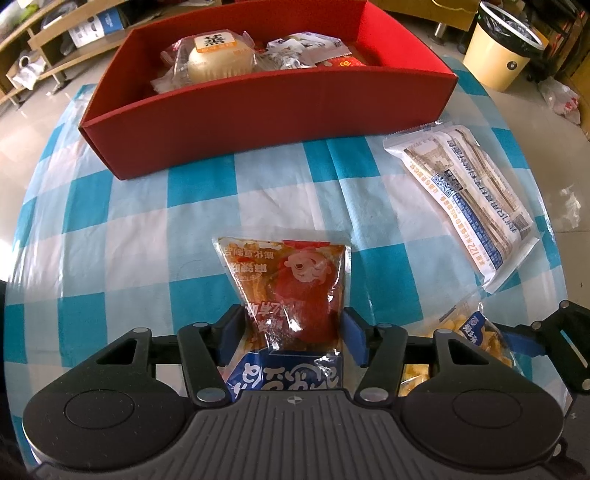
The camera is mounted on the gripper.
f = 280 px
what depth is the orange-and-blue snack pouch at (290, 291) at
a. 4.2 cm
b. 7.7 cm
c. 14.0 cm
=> c
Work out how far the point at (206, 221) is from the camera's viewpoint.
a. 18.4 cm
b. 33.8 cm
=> a
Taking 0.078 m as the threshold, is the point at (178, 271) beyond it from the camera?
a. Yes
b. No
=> a
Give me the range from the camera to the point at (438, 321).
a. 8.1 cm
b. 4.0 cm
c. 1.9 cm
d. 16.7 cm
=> d
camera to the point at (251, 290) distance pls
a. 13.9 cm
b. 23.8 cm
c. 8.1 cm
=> a
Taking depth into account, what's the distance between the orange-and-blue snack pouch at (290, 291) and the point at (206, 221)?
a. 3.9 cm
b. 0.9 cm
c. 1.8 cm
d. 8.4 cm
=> d
